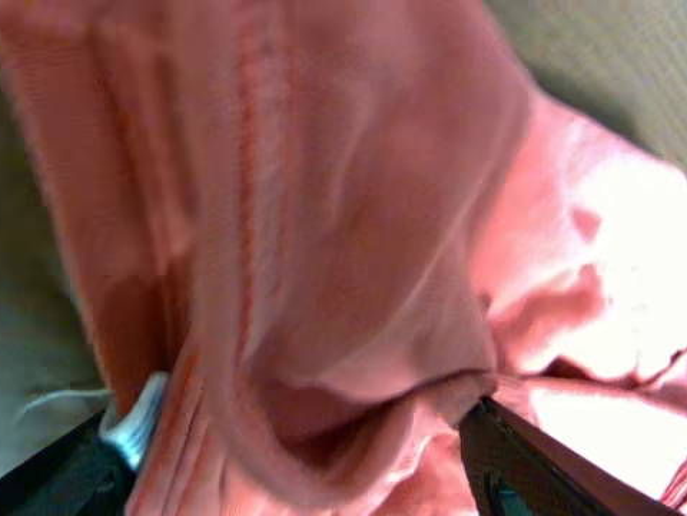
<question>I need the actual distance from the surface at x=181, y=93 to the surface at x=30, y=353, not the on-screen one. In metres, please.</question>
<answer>0.053</answer>
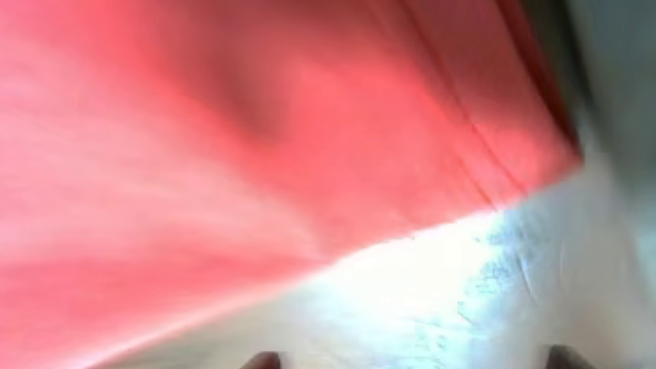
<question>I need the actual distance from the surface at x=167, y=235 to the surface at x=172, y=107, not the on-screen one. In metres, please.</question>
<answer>0.031</answer>
